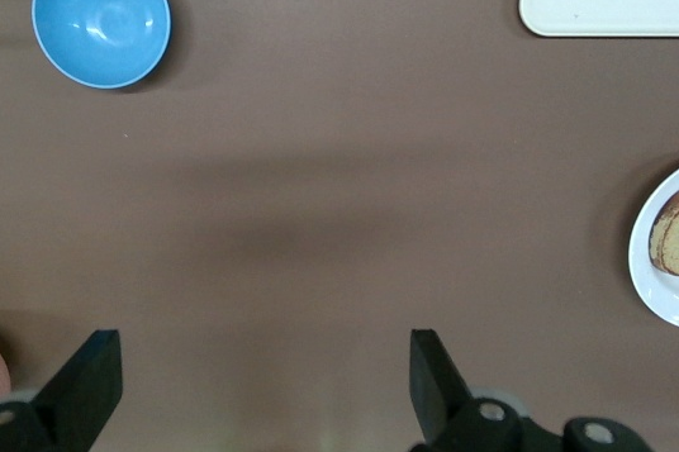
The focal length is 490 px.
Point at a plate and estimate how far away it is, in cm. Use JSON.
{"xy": [669, 295], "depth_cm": 57.9}
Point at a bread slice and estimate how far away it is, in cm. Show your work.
Location: (675, 232)
Opposite edges: (674, 195), (674, 274)
Span in pixels = 274 - 195 = 79 px
True span ≈ 8.9 cm
Depth = focal length * true span / span in pixels = 490 * 8.9 / 79 = 55.2 cm
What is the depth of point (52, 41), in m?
0.492
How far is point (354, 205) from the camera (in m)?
0.571
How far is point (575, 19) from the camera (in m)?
0.525
